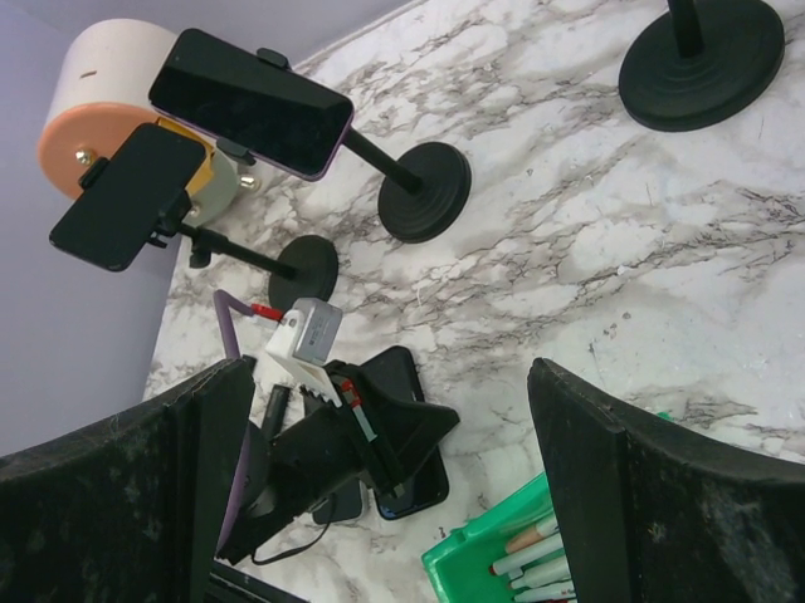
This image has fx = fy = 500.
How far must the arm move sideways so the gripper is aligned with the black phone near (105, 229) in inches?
Best guess: 9.8in to the left.
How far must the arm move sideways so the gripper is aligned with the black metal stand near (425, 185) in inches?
Best guess: 1.1in to the right.
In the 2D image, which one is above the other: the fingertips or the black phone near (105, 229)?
The black phone near (105, 229) appears above the fingertips in the 2D image.
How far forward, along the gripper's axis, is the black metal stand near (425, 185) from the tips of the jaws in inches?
13.5in or so.
